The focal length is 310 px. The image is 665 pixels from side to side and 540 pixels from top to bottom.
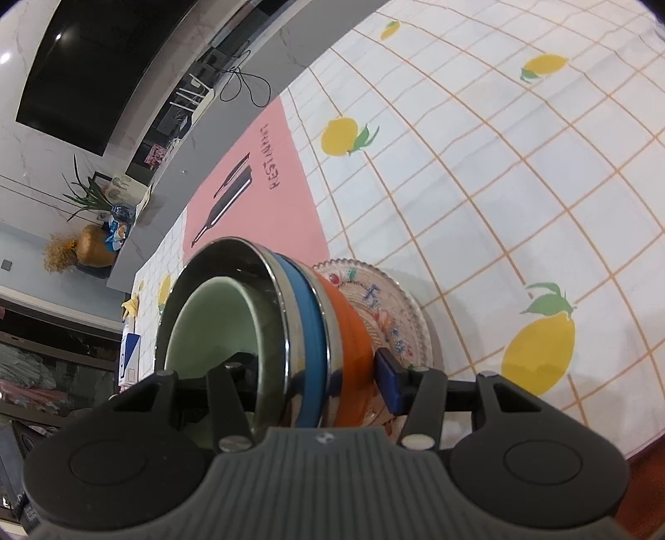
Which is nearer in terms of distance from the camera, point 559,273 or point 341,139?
point 559,273

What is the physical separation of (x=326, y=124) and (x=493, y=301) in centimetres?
29.4

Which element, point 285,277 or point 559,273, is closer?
point 285,277

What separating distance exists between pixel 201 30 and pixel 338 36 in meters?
0.671

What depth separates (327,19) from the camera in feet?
3.200

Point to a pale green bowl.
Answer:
[212,324]

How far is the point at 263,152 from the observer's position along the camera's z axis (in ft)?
1.472

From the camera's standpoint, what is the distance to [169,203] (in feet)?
5.235

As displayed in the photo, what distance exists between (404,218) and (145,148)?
6.066 ft

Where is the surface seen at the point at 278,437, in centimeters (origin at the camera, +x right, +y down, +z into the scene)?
(-1.0, 3.3, 5.9)

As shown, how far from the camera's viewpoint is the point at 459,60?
244 millimetres

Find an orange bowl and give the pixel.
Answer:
(344, 327)

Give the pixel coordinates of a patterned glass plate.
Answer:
(390, 307)

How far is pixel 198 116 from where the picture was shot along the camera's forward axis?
49.22 inches

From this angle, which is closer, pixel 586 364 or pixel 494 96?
pixel 586 364

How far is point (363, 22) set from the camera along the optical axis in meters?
0.387

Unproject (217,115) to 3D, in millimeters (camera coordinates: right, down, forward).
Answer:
(-518, -770, 1250)

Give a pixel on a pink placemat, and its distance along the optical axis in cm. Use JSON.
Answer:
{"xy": [258, 187], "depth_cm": 42.7}

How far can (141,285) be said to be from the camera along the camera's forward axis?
73.2 centimetres

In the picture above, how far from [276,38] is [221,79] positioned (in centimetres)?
35.9

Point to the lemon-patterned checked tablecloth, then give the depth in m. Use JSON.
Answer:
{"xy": [498, 165], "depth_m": 0.200}

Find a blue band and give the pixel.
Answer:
(305, 315)

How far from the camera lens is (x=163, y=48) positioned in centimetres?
104.6
